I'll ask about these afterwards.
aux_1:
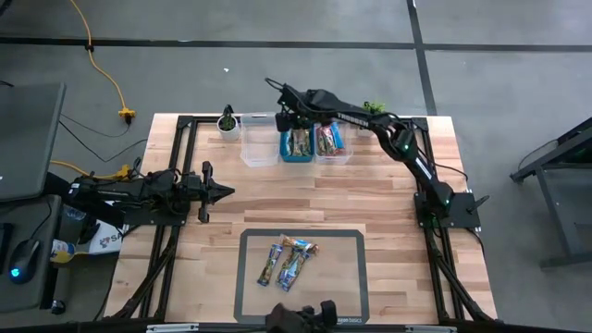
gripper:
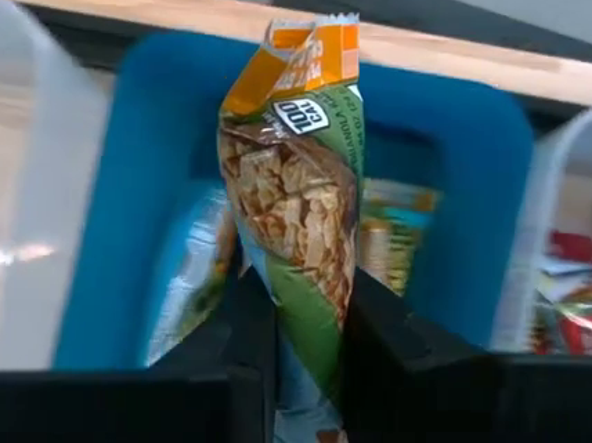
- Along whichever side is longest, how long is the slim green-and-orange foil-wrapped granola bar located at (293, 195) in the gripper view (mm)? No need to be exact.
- 60 mm
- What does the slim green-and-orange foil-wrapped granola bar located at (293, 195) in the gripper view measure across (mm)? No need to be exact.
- 22 mm
